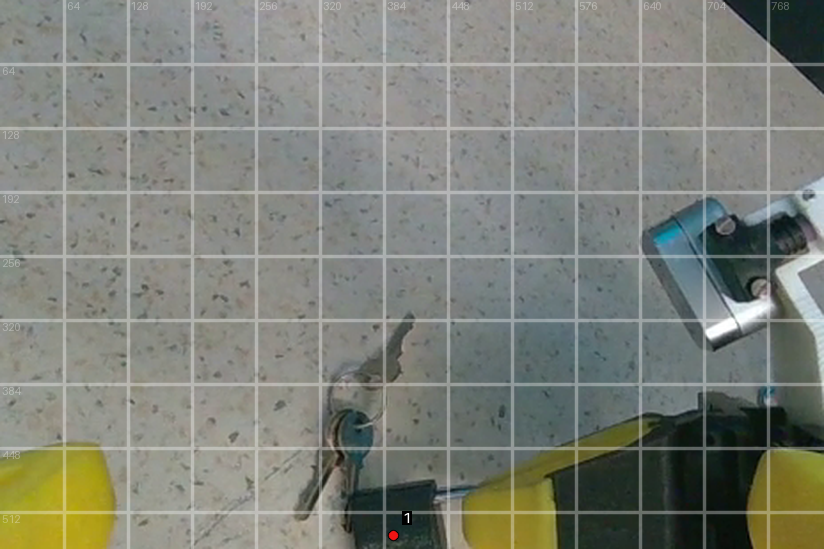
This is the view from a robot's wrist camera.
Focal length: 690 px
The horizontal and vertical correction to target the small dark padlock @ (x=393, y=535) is 0.4 inches left and 4.6 inches down.
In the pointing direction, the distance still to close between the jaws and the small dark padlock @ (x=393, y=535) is 3.4 inches.
